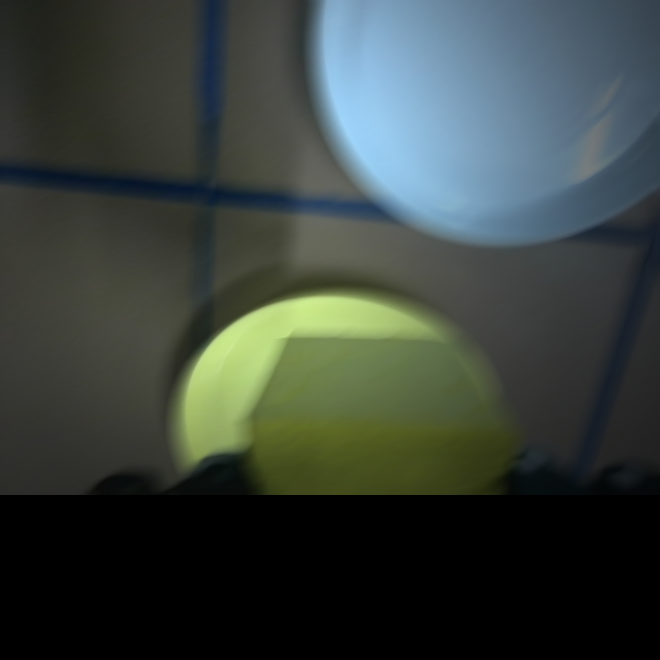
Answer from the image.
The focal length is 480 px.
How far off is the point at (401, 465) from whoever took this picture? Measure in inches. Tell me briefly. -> Estimated at 4.4 inches.
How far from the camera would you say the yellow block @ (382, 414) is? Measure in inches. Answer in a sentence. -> The depth is 4.5 inches.
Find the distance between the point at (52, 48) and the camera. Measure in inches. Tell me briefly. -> Maybe 9.4 inches.
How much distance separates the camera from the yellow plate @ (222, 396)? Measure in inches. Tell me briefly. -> Depth: 11.5 inches.
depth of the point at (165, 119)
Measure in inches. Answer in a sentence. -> Its depth is about 9.8 inches.
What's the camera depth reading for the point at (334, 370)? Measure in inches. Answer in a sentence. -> The camera is 5.3 inches from the point at (334, 370).
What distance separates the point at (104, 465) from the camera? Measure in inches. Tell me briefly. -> Looks like 12.8 inches.
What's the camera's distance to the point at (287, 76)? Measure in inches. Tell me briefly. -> Depth: 9.4 inches.
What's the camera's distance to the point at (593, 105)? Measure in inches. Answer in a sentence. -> That's 9.4 inches.
